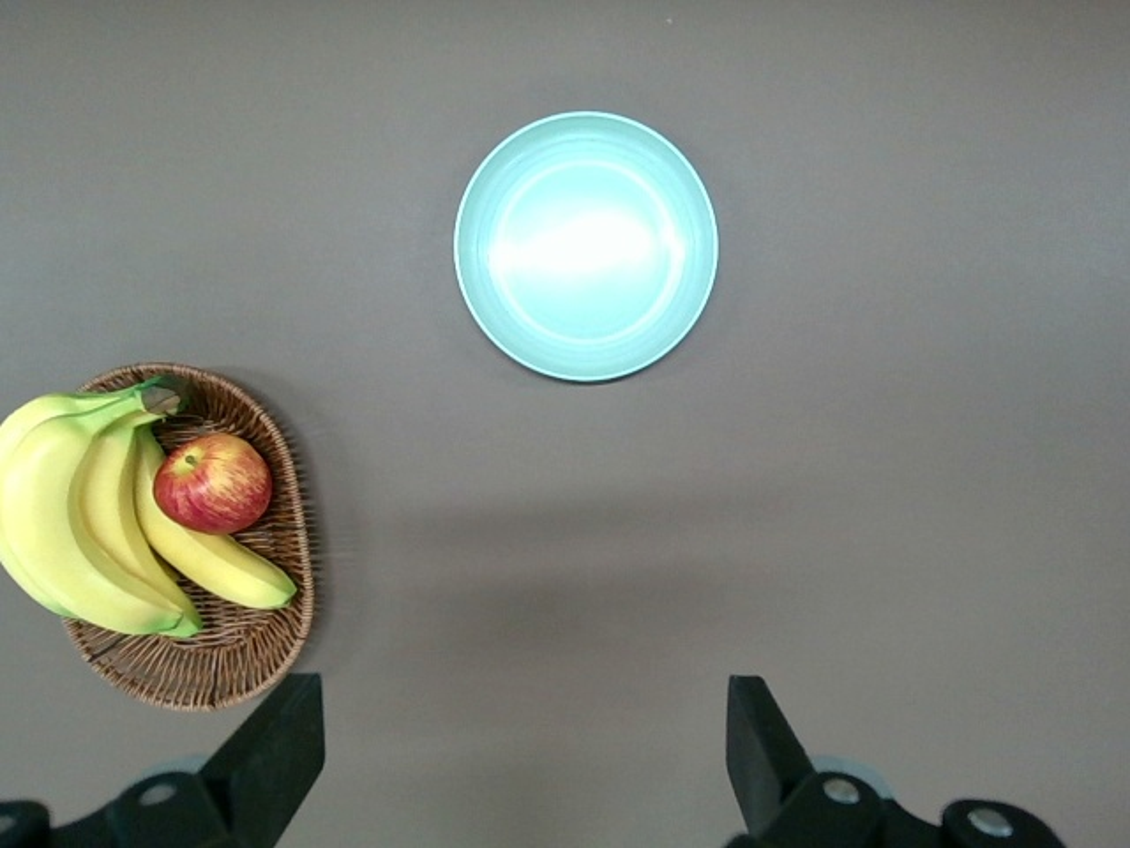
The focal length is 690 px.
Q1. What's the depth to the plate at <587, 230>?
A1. 52.5 centimeters.

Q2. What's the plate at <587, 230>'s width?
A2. 19.7 centimeters.

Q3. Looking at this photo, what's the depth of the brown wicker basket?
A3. 55.1 centimeters.

